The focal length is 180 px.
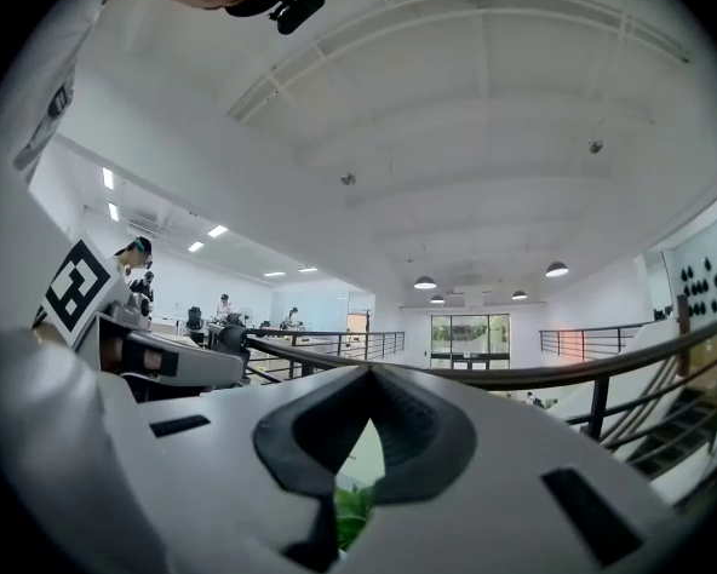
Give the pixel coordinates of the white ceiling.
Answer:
(488,118)

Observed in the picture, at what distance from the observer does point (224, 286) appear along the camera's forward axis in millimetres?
6111

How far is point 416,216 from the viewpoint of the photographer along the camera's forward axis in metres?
3.754

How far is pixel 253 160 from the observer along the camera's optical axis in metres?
1.927

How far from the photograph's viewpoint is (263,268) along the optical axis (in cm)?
654.9

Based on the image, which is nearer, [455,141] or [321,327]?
[455,141]

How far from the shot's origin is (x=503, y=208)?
2.914 m

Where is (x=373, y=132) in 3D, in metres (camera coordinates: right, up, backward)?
(0.169, 2.062, -1.971)

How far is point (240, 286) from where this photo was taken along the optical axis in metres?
6.451

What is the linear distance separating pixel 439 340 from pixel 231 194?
7.224 m

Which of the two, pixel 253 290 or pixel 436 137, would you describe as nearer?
pixel 436 137

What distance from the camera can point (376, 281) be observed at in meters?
5.380

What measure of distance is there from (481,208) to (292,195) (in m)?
3.609

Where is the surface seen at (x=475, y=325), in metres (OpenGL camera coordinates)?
(4.324, -1.471, -5.975)

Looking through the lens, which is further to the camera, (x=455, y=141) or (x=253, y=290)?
(x=253, y=290)

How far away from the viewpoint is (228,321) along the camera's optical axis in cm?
250.3

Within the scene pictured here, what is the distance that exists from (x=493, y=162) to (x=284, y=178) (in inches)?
127.88

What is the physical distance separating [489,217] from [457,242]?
1.209 metres
